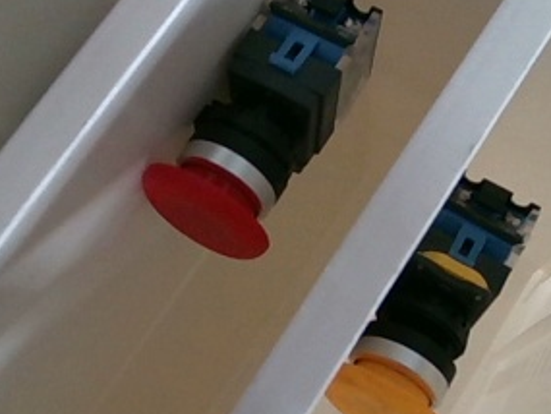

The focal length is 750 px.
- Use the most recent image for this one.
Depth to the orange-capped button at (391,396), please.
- 19.9 centimeters.
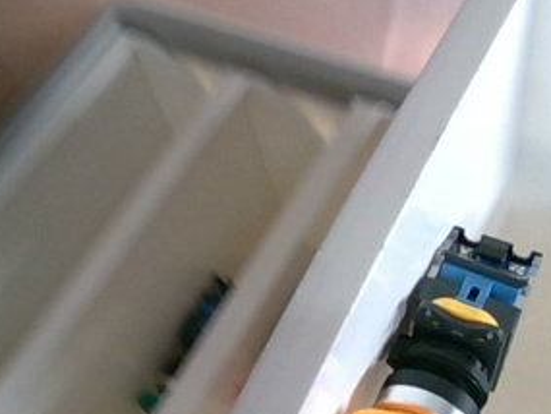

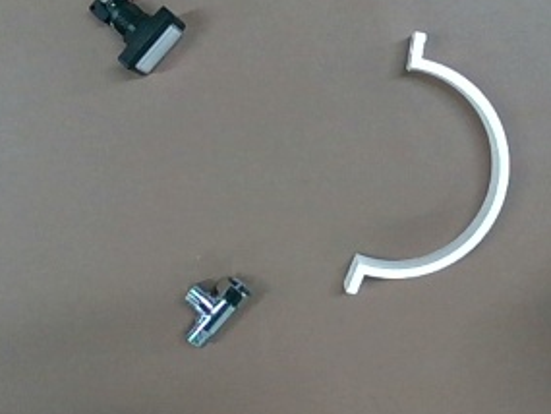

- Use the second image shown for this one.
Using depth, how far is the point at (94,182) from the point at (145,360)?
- 8.5 centimeters.
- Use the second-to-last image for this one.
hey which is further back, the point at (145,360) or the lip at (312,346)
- The point at (145,360).
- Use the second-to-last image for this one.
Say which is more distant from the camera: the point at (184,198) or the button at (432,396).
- The point at (184,198).
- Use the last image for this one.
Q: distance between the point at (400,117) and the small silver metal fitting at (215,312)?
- 19.9 centimeters.
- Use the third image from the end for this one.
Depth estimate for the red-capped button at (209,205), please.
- 19.3 centimeters.
